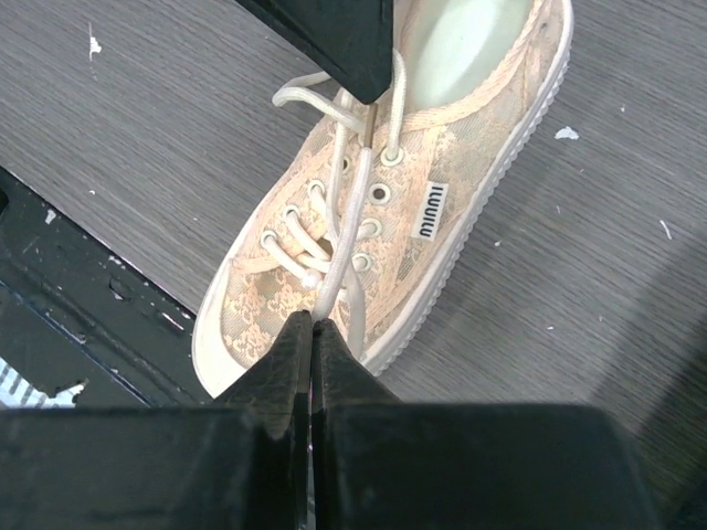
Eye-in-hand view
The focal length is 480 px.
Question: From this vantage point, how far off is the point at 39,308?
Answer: Close to 29.3 centimetres.

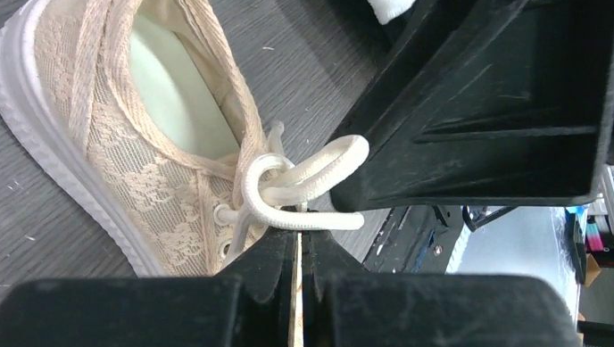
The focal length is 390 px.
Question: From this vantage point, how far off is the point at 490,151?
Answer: Close to 12.3 centimetres.

